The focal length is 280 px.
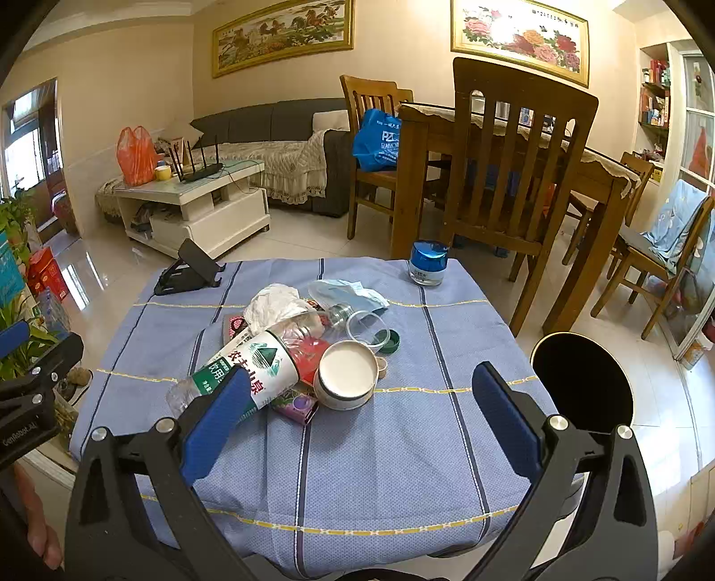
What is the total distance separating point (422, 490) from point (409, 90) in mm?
2235

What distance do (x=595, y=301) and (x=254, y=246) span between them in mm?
2030

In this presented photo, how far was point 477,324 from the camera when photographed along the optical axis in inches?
15.35

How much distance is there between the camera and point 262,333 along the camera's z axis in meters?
0.260

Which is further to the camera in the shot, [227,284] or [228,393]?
[227,284]

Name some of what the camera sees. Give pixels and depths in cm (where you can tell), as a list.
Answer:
- black round bin (581,380): 40.8 cm
- black phone stand (188,270)
- white crumpled tissue (275,304): 33.3 cm
- clear plastic bottle (244,371)
- small pink box (295,405): 26.2 cm
- face mask (349,292): 34.9 cm

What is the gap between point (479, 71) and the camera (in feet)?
1.646

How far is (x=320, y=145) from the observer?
1529 millimetres

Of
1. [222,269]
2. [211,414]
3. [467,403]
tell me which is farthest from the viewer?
[222,269]

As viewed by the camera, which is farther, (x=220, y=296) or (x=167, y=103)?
(x=167, y=103)

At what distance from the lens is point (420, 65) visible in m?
1.688

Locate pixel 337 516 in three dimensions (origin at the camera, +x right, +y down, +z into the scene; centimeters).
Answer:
(-2.1, 20.1, 17.8)

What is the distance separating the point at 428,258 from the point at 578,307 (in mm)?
834

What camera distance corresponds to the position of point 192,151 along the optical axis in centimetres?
248.1

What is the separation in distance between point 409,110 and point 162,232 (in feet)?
4.708

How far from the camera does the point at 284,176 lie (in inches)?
67.71

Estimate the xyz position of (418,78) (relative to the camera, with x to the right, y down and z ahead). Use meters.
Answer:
(0.478, -1.739, 1.765)

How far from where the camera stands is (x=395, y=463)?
0.734 feet
